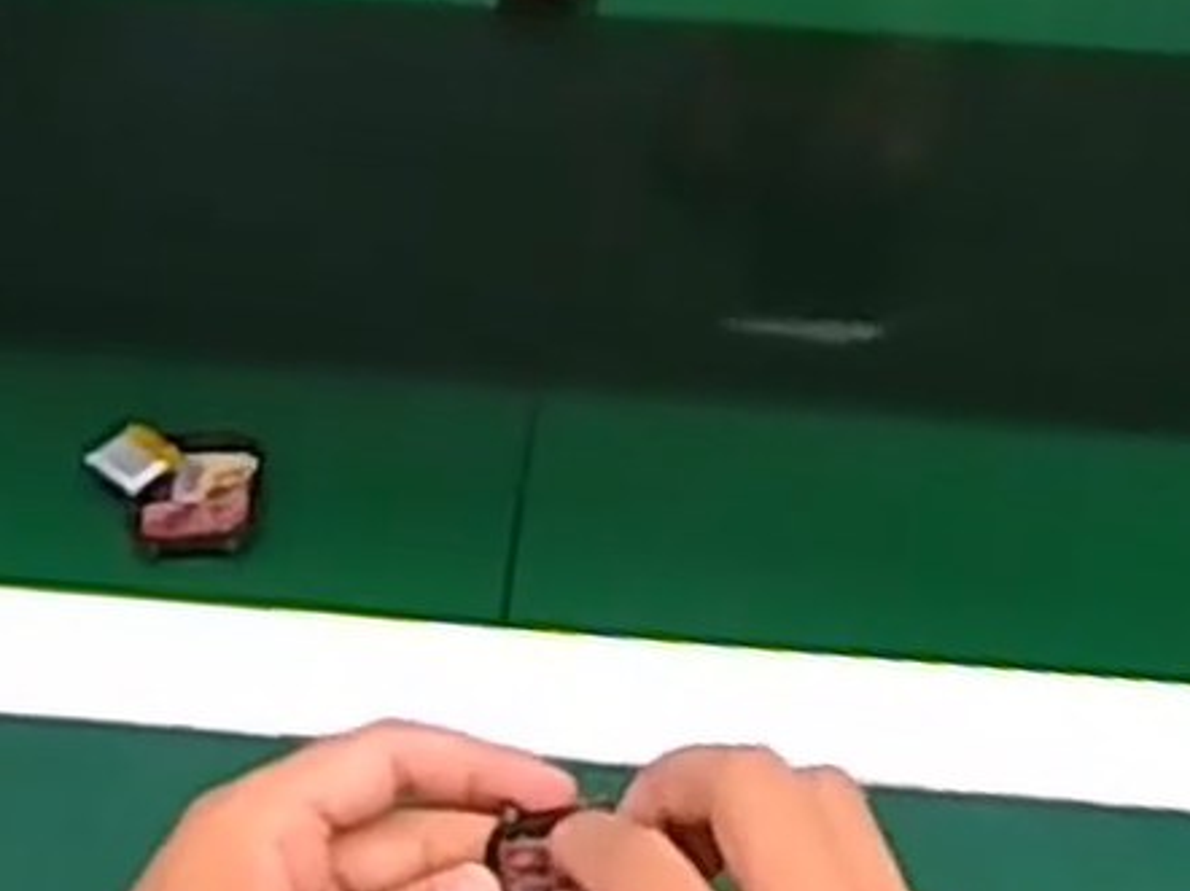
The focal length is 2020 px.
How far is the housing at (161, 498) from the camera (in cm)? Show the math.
Opposite edges: (84, 471), (262, 471)
Real span ~ 5.3 cm
Apparent span = 262 - 84 = 178 px
Depth = focal length * real span / apparent span = 2020 * 5.3 / 178 = 60.1 cm
